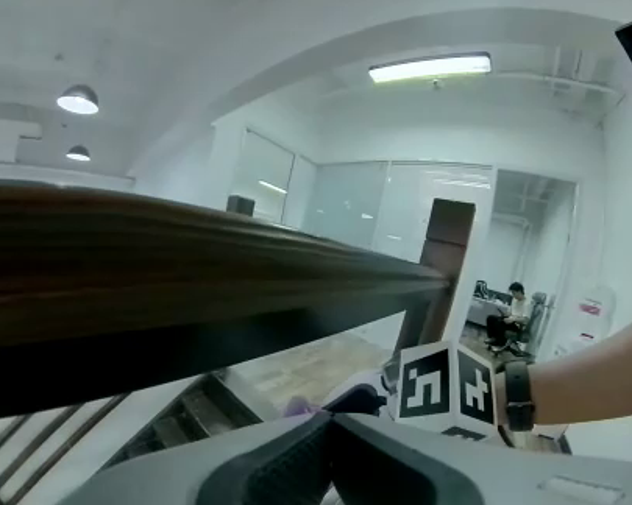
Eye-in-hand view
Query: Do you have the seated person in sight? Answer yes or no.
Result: yes
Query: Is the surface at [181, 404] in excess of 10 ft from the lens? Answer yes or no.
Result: no
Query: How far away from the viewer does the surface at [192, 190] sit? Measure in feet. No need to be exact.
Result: approximately 9 ft
